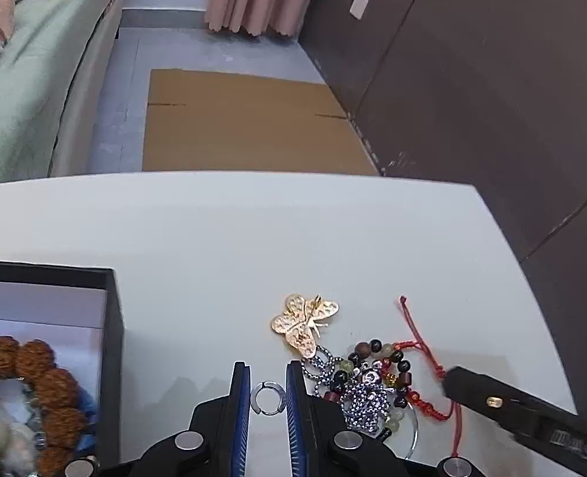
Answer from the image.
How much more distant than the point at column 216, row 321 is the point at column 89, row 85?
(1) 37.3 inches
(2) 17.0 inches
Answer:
(2)
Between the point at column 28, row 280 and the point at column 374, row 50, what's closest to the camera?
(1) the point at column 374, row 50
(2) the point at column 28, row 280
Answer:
(2)
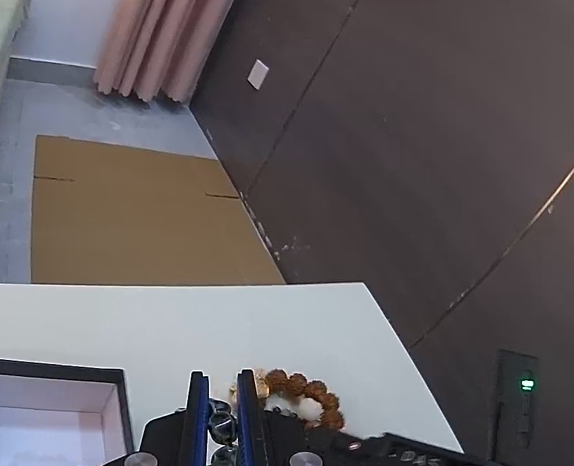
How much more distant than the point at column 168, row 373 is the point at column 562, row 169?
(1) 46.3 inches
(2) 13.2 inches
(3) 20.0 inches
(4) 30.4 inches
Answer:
(2)
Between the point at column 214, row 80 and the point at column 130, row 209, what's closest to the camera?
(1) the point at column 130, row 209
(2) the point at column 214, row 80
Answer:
(1)
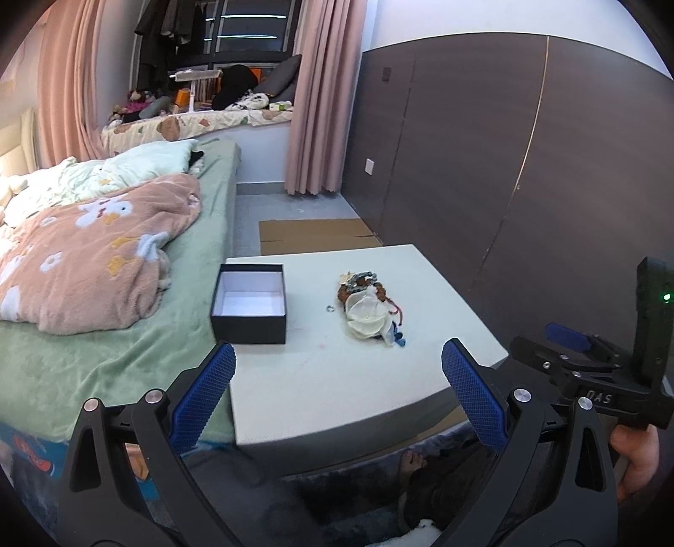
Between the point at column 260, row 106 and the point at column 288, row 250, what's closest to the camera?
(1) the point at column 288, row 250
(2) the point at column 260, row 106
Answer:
(1)
